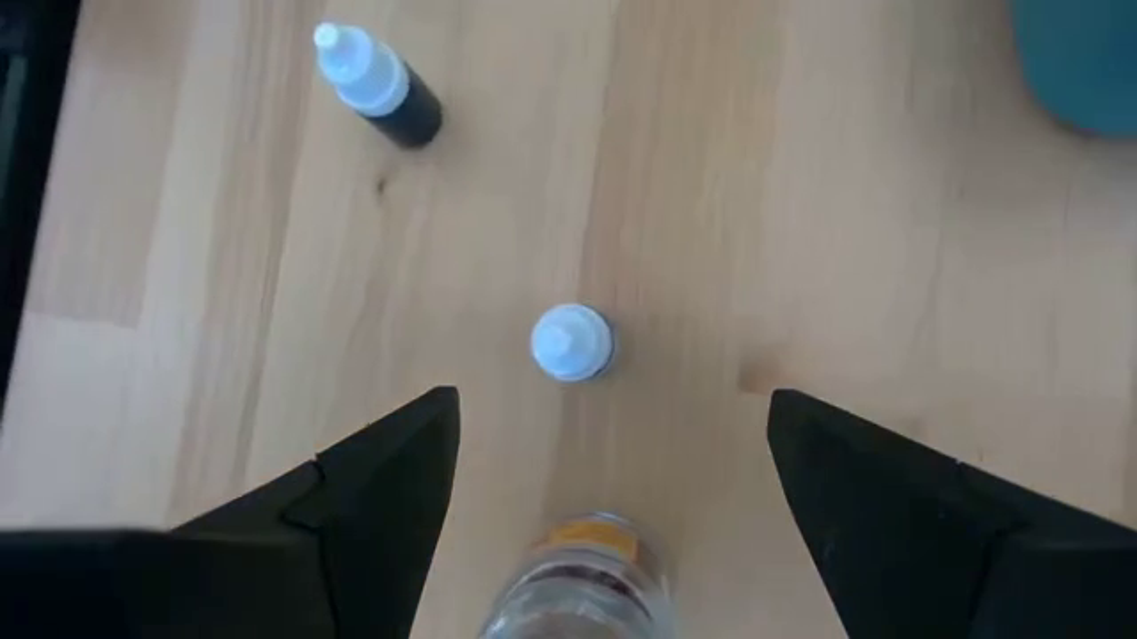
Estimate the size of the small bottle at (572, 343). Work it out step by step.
Physical size ≈ 1.7 cm
Opposite edges: (572, 304), (572, 382)
Apparent size = 382 - 304 = 78 px
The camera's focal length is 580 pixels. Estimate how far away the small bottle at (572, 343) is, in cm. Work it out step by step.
Depth = focal length × physical size / apparent size = 580 × 1.7 / 78 = 12.6 cm
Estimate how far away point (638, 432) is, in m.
0.16
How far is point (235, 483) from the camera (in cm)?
17.7
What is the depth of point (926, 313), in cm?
15.0
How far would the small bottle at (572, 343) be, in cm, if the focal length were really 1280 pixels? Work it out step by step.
Depth = focal length × physical size / apparent size = 1280 × 1.7 / 78 = 27.9 cm
